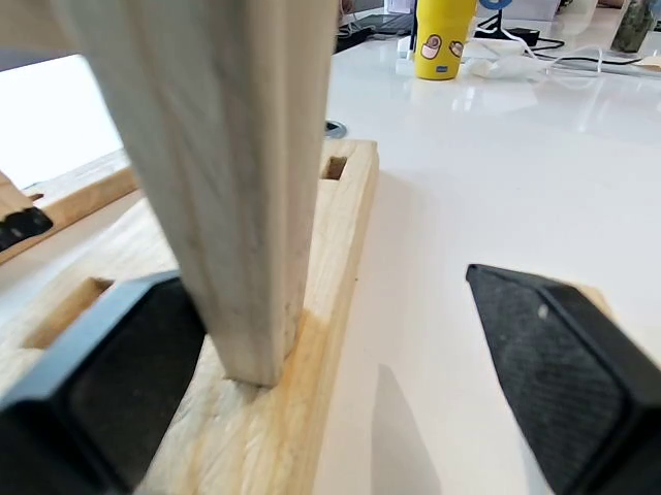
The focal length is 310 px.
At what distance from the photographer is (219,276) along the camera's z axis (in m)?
0.064

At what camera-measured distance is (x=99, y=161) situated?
0.244 meters

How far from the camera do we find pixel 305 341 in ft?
0.372

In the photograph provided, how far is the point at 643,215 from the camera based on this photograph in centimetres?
20.7

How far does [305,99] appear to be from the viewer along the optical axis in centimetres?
5.0

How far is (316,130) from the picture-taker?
2.21 inches

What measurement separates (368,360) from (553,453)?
7.8 centimetres

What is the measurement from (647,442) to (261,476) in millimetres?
83

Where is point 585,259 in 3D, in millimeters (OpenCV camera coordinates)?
(141, -2, 177)

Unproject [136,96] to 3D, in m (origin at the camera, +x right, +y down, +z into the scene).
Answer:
(-0.025, -0.021, 0.040)

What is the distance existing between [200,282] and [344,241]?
0.091 m

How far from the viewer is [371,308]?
15.1cm

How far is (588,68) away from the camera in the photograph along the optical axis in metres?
0.511

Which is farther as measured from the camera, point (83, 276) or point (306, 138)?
point (83, 276)

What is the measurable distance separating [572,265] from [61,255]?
0.975 feet

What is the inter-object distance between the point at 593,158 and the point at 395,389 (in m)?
0.286

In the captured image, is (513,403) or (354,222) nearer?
(513,403)

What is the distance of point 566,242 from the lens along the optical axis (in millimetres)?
188

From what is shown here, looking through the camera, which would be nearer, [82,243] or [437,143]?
[82,243]

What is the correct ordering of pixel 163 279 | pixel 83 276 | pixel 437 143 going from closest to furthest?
pixel 163 279 → pixel 83 276 → pixel 437 143

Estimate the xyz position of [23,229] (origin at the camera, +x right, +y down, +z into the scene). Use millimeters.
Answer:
(-172, -19, 171)

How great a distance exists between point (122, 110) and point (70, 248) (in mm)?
204

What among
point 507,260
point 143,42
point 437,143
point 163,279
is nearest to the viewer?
point 143,42
